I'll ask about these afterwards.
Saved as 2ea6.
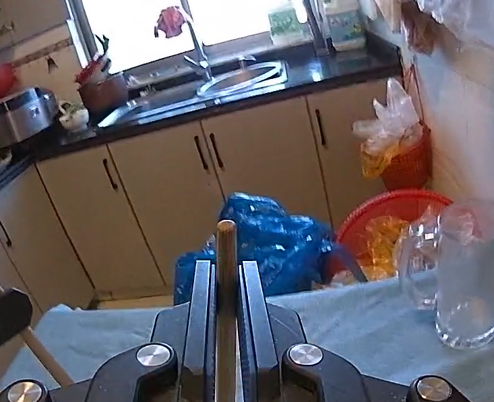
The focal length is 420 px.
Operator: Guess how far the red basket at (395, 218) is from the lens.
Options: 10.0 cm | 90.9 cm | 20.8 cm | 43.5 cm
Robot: 90.9 cm
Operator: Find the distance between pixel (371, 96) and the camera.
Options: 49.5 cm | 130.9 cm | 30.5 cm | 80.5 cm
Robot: 130.9 cm
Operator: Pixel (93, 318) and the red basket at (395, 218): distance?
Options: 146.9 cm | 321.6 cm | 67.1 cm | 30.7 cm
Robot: 67.1 cm
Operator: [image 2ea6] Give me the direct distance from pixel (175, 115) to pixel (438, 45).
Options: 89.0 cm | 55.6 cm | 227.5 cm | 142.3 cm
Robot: 89.0 cm
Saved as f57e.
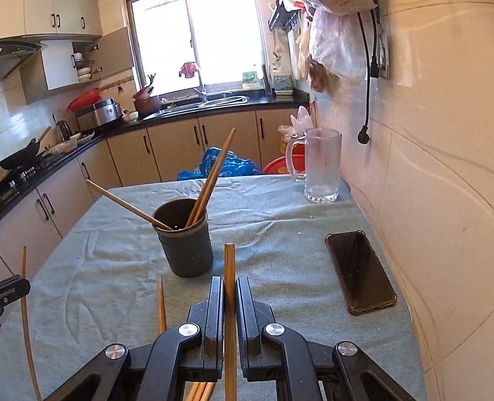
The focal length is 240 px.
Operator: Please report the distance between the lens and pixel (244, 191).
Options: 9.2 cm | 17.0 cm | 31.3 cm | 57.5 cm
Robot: 57.5 cm
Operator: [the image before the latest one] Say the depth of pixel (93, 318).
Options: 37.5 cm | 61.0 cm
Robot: 61.0 cm
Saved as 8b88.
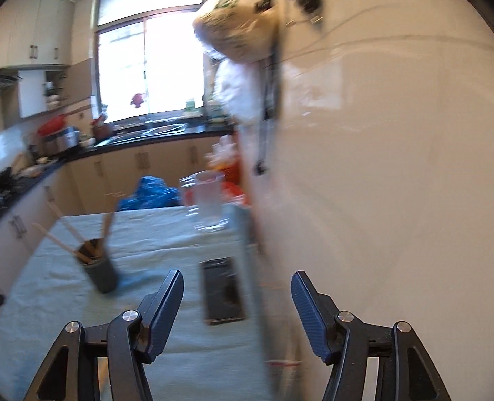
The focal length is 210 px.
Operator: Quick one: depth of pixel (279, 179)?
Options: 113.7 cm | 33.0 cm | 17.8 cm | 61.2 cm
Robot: 61.2 cm
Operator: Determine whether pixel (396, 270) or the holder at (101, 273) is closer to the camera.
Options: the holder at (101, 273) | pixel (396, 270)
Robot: pixel (396, 270)
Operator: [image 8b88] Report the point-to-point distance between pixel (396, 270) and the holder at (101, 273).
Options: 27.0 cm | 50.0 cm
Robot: 50.0 cm
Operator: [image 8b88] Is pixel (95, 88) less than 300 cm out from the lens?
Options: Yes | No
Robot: Yes
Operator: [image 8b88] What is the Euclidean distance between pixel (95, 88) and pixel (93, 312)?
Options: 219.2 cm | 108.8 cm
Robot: 219.2 cm
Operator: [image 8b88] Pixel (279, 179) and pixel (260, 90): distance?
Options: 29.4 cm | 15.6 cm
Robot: 29.4 cm
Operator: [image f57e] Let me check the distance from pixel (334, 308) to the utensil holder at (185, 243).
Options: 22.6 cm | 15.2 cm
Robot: 22.6 cm
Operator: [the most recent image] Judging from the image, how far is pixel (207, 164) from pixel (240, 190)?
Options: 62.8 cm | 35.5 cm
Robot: 62.8 cm
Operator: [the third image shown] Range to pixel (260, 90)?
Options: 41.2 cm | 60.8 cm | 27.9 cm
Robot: 60.8 cm
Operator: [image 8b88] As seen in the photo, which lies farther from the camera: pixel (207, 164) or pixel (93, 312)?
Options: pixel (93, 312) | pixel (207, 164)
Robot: pixel (207, 164)
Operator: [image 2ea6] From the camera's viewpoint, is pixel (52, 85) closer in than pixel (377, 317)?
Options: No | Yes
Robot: No
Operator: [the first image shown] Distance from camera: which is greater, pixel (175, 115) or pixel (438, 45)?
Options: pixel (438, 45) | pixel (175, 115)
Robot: pixel (175, 115)
